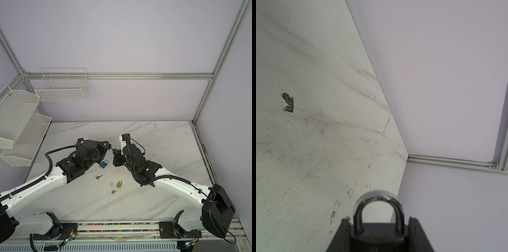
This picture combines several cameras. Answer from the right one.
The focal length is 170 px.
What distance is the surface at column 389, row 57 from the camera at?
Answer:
20.2 inches
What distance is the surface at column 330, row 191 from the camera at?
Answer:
14.9 inches
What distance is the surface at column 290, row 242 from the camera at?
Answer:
11.6 inches
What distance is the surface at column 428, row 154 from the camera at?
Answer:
32.6 inches
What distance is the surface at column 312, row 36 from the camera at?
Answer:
13.1 inches
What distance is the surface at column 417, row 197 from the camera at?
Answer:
29.7 inches
